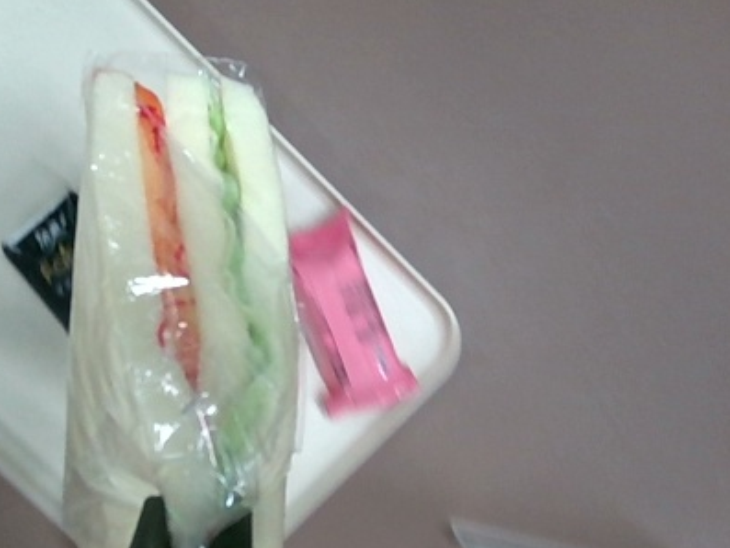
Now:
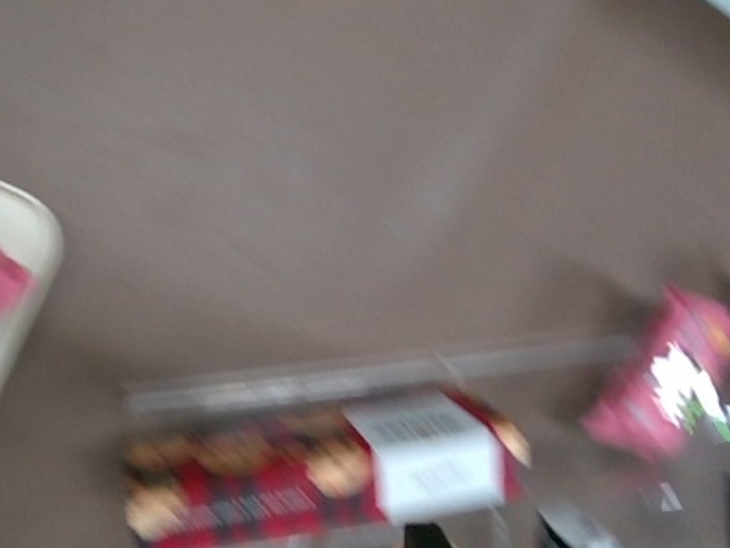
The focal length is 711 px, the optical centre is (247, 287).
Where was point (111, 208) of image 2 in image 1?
[508, 340]
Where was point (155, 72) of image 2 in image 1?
[601, 223]
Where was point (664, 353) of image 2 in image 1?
out of view
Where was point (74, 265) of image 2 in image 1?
[452, 384]
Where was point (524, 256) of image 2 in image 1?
out of view
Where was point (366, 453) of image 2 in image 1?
out of view
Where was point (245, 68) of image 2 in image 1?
[689, 248]
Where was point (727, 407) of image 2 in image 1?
out of view
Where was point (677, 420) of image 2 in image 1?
out of view
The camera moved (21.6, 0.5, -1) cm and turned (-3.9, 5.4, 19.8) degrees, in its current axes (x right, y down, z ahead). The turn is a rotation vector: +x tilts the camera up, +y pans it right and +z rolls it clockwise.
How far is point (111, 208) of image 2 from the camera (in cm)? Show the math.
In image 1: (508, 340)
Lens distortion: small
Without the rotation = (508, 340) rotated by (3.9, -5.4, -19.8) degrees = (430, 214)
Parallax in x = 430 − 111 = 319 px
Pixels from centre = 430 − 247 = 183 px
Depth = (focal length × move right − pixels from centre × move ahead) / parallax = (711 × 21.6 − 183 × (-1)) / 319 = (15357.6 − (-183)) / 319 = 15540.6 / 319 = 48.7 cm
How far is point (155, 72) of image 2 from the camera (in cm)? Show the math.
In image 1: (601, 223)
Lens distortion: small
Without the rotation = (601, 223) rotated by (3.9, -5.4, -19.8) degrees = (477, 76)
Parallax in x = 477 − 155 = 322 px
Pixels from centre = 477 − 247 = 230 px
Depth = (focal length × move right − pixels from centre × move ahead) / parallax = (711 × 21.6 − 230 × (-1)) / 322 = (15357.6 − (-230)) / 322 = 15587.6 / 322 = 48.4 cm
